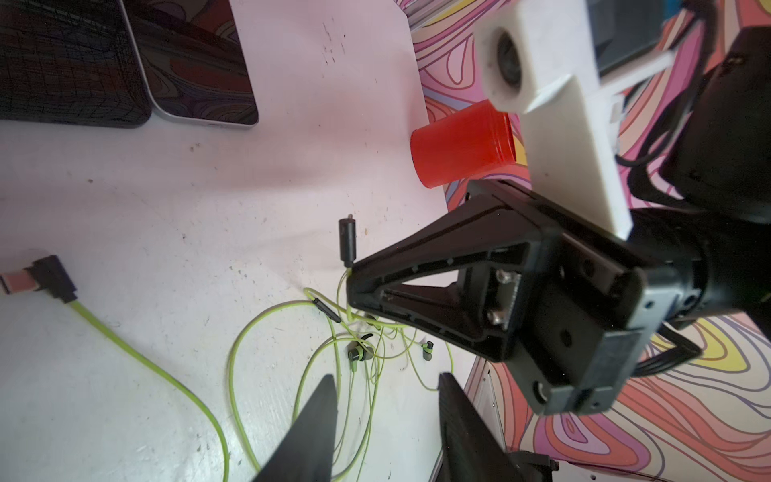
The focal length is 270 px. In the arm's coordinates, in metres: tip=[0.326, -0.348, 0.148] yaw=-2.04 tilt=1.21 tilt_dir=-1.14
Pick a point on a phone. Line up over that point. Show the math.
Phone: pixel (183, 34)
Where the gripper would land: (199, 371)
Gap right in the picture ≈ -0.057 m
Gap up in the picture ≈ 0.193 m
Picture right, in the arm's axes = (cos(yaw), sin(yaw)) = (cos(-2.04), sin(-2.04)) = (-0.452, -0.892)
Picture up, in the arm's axes = (-sin(yaw), cos(yaw)) = (0.892, -0.452)
Move = gap right × picture right + gap up × picture up = -0.057 × (-0.452, -0.892) + 0.193 × (0.892, -0.452) = (0.198, -0.036) m
Target = tip + move = (0.326, -0.348) + (0.198, -0.036) = (0.524, -0.384) m
Distance to move = √(0.198² + (-0.036)²) = 0.201 m
Lined up before the move (within 0.02 m)? 0.201 ≥ 0.02, so no
